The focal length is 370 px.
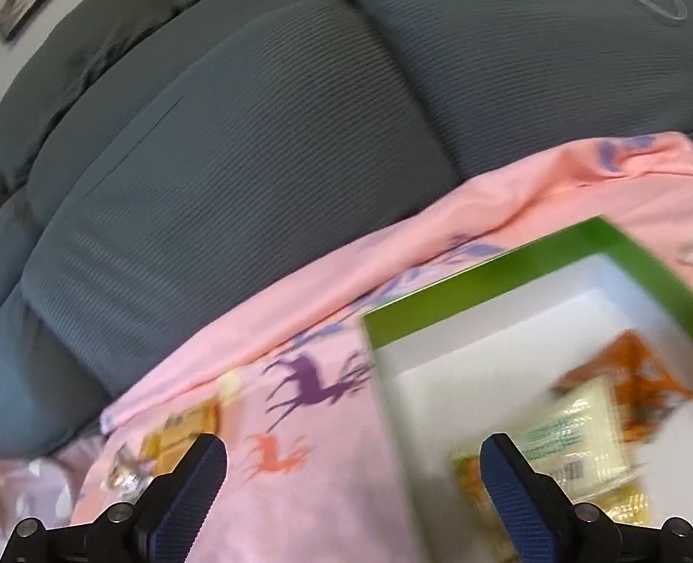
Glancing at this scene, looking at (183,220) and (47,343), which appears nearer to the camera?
(183,220)

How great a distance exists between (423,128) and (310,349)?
298mm

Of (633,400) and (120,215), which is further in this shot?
(120,215)

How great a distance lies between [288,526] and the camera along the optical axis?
8.60 inches

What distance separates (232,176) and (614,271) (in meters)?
0.392

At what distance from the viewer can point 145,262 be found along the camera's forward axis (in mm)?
420

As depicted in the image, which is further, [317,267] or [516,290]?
[317,267]

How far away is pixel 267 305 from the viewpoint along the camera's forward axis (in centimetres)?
41.2

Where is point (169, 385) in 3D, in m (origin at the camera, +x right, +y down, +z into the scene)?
(-0.243, 0.135, 0.444)

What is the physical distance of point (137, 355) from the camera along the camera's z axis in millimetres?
466

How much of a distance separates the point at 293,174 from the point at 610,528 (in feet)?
1.357

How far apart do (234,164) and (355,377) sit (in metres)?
0.275

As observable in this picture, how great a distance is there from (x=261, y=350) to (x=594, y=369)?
331 mm

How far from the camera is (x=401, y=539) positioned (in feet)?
0.580

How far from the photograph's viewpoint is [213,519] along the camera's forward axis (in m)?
0.250

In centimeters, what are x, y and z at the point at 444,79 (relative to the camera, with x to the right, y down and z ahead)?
(11.4, -24.9, 38.6)

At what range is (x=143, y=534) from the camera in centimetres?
5.4

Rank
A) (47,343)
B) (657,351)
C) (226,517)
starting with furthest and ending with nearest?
1. (47,343)
2. (226,517)
3. (657,351)

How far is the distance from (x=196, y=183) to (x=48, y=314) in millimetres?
355

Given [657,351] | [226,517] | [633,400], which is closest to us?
[633,400]

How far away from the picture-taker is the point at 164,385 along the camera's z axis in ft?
1.477

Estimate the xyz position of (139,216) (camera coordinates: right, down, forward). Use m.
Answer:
(-0.261, -0.091, 0.409)

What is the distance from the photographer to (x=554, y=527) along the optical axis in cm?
5.7
